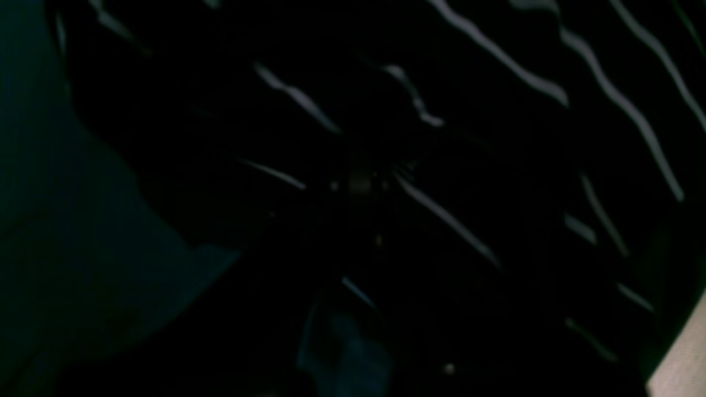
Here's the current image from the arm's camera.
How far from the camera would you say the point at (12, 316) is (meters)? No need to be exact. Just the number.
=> 0.10
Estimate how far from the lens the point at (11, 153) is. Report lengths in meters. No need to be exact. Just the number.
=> 0.10
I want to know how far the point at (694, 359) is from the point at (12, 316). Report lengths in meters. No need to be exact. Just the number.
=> 0.26
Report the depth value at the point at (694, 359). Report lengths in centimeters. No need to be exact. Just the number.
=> 12
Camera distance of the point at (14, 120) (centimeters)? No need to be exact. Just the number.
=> 10
